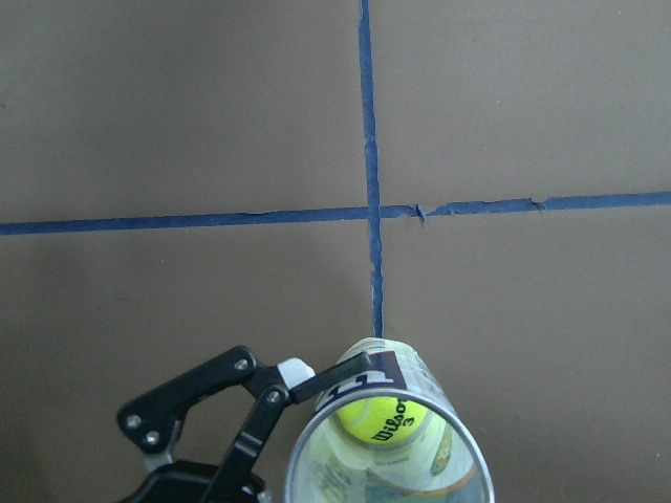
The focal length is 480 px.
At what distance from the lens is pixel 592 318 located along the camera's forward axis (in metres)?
0.375

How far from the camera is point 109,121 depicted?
0.416 m

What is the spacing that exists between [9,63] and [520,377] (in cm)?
50.9

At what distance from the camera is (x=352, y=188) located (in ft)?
1.301

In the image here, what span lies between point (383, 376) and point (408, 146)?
24.5cm

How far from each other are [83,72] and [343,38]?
0.228 meters

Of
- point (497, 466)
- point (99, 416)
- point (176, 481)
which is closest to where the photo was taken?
point (176, 481)

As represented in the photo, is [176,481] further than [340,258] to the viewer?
No

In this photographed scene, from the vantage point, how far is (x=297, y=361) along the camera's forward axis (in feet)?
0.650

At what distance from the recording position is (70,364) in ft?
1.327

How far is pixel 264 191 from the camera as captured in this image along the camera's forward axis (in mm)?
402

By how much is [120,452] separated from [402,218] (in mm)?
299

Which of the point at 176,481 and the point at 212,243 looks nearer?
the point at 176,481

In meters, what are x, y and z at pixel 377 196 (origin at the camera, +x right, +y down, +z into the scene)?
(0.033, -0.044, 0.394)

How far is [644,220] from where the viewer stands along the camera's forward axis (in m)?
0.377

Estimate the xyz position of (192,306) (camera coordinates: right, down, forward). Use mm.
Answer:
(-119, 47, 400)

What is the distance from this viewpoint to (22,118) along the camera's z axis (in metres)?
0.423

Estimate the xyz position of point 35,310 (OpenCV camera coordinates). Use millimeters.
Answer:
(-256, 52, 410)

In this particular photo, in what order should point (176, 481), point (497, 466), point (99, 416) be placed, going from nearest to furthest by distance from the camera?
point (176, 481), point (497, 466), point (99, 416)

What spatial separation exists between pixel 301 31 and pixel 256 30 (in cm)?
3.9

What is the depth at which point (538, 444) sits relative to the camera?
371 millimetres

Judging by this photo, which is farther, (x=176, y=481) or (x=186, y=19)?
(x=186, y=19)

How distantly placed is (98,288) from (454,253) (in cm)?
29.7
